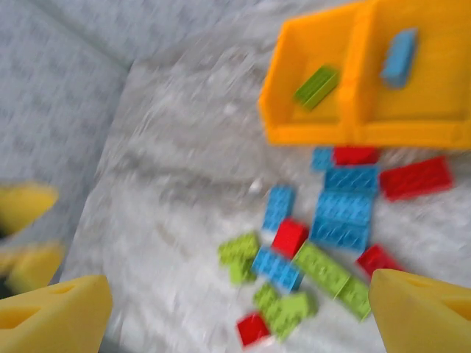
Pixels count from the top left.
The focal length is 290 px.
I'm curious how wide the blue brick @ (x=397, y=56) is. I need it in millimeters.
roughly 33 mm

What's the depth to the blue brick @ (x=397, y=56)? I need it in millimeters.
roughly 349 mm

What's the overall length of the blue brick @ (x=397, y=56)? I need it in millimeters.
roughly 70 mm

